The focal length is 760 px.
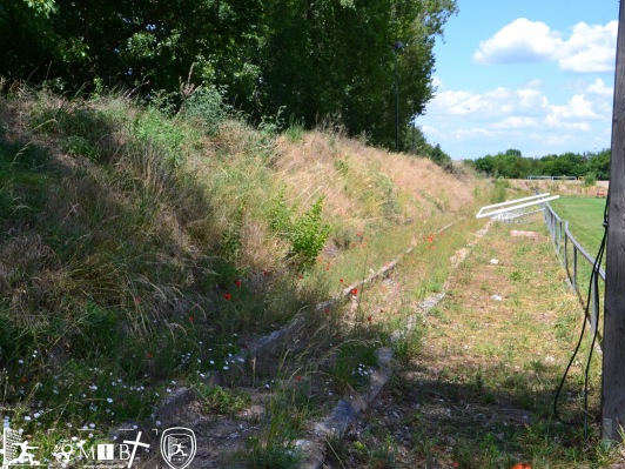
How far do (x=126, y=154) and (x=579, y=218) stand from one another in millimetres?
35946

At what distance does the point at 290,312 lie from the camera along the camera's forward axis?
8552 millimetres

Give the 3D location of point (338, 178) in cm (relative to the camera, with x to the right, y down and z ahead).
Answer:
(68, -145, 1955)

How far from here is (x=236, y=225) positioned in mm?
10134

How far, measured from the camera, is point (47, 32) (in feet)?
42.2

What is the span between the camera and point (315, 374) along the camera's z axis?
22.7 ft

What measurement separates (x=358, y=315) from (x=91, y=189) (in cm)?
336

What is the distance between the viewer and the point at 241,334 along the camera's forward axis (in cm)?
768

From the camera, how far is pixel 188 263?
8.39 metres

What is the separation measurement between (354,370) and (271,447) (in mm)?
2250

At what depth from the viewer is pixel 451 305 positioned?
11.9 metres

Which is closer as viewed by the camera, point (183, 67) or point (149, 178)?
point (149, 178)

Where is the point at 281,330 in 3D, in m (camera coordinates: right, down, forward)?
(-0.32, 1.00, 7.94)

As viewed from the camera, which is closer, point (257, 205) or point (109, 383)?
point (109, 383)

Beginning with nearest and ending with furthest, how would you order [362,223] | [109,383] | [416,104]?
[109,383]
[362,223]
[416,104]

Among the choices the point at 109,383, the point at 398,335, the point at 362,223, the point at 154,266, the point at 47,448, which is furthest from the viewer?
the point at 362,223

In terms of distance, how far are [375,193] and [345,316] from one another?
495 inches

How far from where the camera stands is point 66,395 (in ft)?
16.7

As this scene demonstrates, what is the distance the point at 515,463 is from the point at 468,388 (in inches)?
78.0

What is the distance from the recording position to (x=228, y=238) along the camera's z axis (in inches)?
380

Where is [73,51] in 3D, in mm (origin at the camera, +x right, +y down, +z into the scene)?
(-4375, -3354, 14038)

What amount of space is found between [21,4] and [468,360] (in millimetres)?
8450
